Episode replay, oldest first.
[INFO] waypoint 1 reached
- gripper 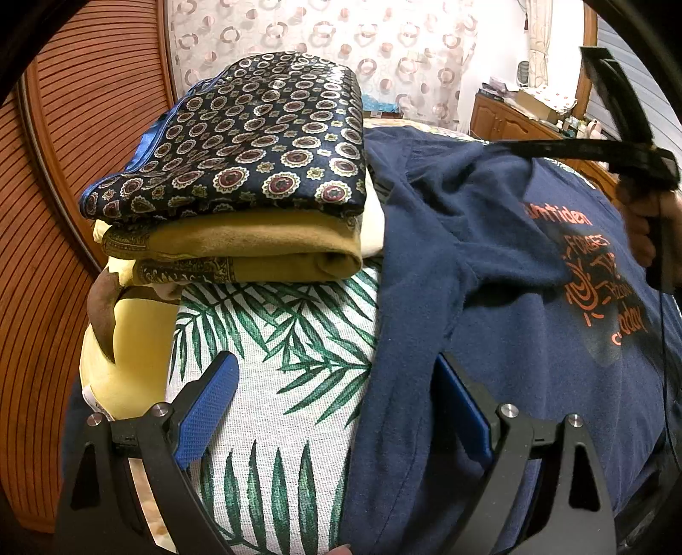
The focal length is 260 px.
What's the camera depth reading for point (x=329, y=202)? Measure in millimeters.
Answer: 110
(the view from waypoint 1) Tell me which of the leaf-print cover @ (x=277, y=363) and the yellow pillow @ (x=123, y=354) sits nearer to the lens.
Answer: leaf-print cover
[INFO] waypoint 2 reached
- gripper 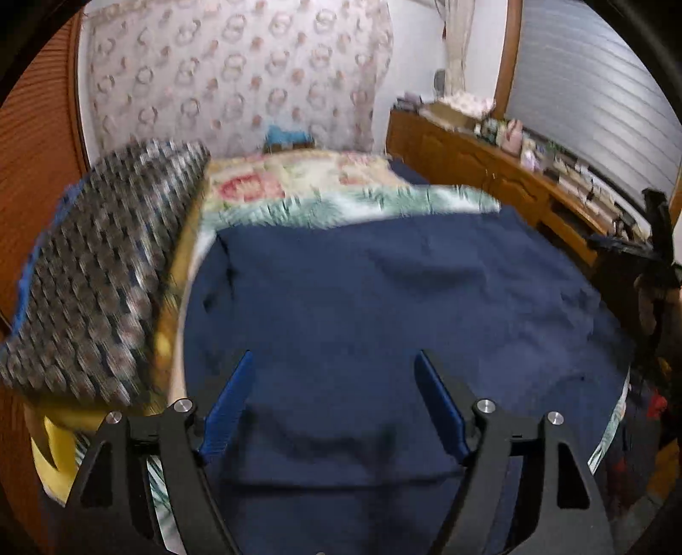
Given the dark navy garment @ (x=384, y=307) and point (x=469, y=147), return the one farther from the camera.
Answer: point (x=469, y=147)
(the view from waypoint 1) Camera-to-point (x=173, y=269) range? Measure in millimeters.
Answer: 129
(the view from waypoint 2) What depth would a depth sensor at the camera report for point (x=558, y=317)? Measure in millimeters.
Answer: 229
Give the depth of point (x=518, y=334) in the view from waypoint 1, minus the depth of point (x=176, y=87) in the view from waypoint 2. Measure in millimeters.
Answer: -1018
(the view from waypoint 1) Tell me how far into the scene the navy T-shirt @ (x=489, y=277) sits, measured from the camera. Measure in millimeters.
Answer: 135
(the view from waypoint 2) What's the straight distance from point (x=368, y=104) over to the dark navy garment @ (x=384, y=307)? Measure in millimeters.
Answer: 2078
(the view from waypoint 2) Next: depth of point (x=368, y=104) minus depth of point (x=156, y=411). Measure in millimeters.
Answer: 1576
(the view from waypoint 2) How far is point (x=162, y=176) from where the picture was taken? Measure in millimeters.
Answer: 196
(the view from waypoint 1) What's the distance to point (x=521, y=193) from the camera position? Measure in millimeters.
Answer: 218
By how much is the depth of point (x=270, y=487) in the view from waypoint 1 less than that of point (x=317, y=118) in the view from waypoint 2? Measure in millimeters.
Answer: 1605
